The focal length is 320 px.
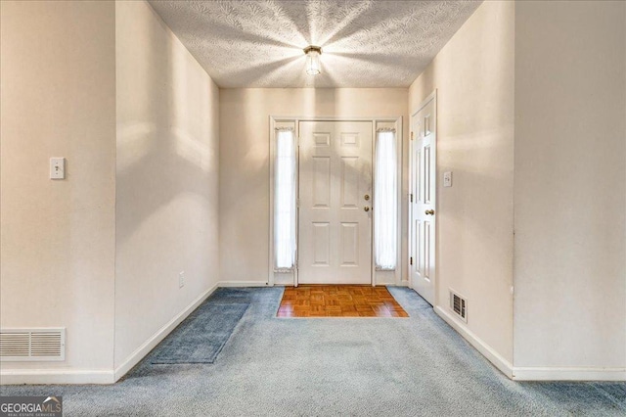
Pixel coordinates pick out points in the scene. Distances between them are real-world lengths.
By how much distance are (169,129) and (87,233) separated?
1.02 metres

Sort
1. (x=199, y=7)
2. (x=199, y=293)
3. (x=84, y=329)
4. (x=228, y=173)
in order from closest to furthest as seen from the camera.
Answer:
(x=84, y=329) < (x=199, y=7) < (x=199, y=293) < (x=228, y=173)

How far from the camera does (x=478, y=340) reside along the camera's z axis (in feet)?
7.04

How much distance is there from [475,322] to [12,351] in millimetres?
2766

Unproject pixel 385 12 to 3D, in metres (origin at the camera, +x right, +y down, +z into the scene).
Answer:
(0.50, -1.35, 2.23)

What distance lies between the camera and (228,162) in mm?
3771

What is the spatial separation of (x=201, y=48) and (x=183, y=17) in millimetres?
487

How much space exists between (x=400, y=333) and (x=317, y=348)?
2.25 feet

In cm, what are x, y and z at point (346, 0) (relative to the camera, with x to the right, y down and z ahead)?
(22, -135, 211)

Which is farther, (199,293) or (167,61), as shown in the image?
(199,293)

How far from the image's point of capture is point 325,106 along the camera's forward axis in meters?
3.78

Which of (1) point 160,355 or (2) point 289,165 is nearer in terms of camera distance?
(1) point 160,355

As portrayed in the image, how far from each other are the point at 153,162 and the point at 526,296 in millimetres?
2442

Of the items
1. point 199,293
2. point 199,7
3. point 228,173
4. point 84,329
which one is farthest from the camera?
point 228,173

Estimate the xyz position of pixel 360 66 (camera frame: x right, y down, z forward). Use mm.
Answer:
(461, -1383, 3145)

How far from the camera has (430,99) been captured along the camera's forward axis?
10.0 feet

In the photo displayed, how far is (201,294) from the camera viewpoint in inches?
124

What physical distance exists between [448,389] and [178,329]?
1.94 m

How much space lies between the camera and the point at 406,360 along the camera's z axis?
2023 mm

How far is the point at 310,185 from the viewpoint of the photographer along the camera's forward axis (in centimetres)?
381

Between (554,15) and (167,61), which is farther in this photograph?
(167,61)

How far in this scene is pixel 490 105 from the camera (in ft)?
6.68

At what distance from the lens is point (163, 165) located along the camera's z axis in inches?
93.0
